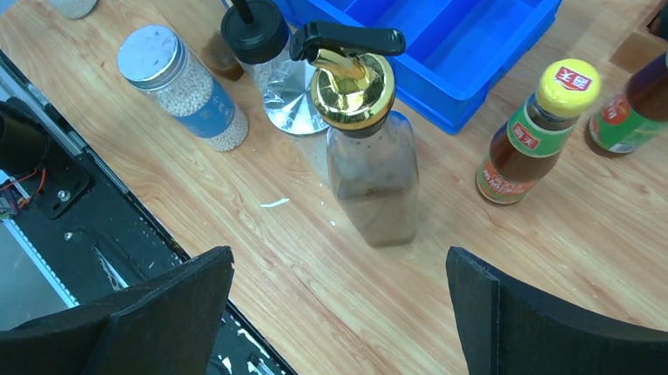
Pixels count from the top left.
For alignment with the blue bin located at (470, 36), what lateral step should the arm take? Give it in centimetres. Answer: Right 14.3 cm.
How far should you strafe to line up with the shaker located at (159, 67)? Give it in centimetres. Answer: Left 15.6 cm.
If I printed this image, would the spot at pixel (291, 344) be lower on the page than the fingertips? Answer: Yes.
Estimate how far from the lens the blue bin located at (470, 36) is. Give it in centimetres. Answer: 43.6 cm.
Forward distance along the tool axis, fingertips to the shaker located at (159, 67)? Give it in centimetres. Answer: 20.7 cm.
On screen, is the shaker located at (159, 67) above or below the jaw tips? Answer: Above.
